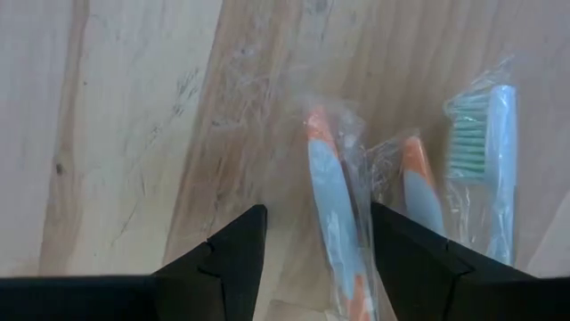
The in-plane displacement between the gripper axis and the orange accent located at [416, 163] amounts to 4 cm to the right and 2 cm up.
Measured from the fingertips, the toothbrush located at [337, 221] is 1 cm away.
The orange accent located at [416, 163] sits 10 cm from the camera.
